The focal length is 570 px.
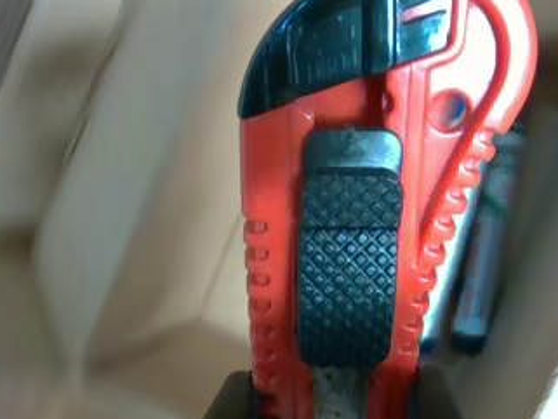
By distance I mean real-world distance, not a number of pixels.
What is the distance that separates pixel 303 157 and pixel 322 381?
3.3cm

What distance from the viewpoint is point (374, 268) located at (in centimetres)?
7.4

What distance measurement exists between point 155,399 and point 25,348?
0.076 meters

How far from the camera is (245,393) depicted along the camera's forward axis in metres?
0.083

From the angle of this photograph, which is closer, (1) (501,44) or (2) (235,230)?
(1) (501,44)

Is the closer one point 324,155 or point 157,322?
point 324,155

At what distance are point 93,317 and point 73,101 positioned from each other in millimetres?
113

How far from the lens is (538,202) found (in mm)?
249

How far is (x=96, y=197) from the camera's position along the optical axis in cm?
29.7

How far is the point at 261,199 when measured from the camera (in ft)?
0.253

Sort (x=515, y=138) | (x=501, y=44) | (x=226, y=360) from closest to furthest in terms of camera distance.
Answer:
(x=501, y=44) → (x=515, y=138) → (x=226, y=360)

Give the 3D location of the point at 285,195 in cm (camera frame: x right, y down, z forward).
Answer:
(0.1, -0.2, 7.6)

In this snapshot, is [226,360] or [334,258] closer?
[334,258]

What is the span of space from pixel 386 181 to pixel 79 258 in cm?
25.7

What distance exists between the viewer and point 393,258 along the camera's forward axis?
0.074 metres

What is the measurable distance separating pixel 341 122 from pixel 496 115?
0.020m

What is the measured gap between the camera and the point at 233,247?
0.941 ft

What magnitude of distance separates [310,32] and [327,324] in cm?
3.9

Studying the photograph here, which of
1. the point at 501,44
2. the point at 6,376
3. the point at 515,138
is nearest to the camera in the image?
the point at 501,44

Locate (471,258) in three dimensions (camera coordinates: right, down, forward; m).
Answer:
(0.085, 0.021, 0.244)

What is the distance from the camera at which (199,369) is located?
0.940ft

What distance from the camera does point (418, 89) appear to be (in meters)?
0.071

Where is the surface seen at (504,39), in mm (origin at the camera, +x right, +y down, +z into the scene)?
(29, -22, 70)
